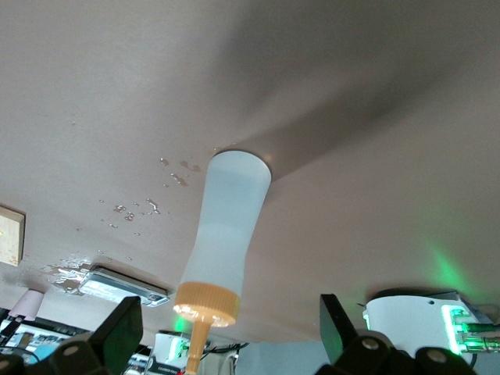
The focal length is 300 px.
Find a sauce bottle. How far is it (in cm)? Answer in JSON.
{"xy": [226, 234], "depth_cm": 26.5}
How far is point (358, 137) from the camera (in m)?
0.273
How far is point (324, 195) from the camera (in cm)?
34.9
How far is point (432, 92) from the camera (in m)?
0.226
